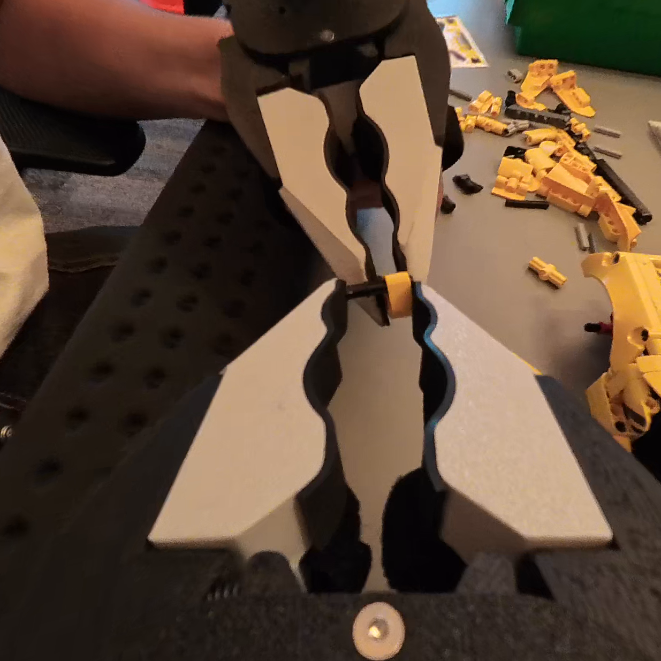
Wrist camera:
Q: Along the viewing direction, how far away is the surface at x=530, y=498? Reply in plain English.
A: Depth: 6.5 centimeters.
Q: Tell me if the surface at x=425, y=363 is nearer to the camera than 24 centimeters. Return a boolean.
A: true
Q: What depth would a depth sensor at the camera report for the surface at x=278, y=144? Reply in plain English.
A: The surface at x=278, y=144 sits about 17.1 centimeters away.
